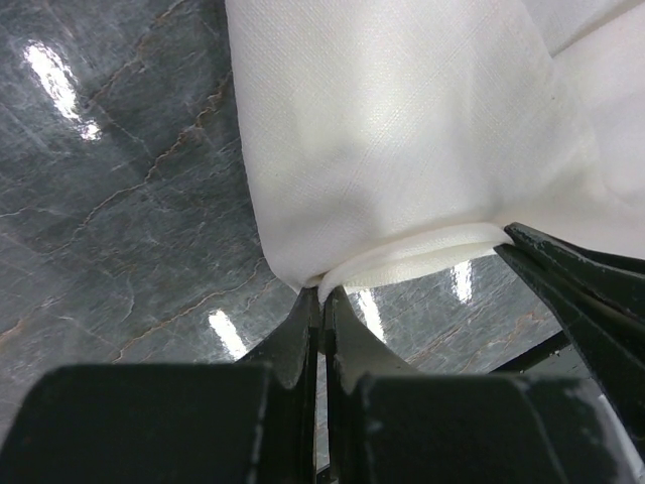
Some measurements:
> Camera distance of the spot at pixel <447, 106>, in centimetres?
Approx. 14.3cm
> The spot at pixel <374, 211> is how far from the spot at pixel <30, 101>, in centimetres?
Approx. 10.8cm
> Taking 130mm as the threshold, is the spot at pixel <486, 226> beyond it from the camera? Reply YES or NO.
YES
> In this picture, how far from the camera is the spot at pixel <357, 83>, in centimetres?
Approx. 12.7cm
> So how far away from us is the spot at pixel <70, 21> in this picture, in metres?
Approx. 0.095m
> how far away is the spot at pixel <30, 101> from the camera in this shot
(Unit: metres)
Approx. 0.100m
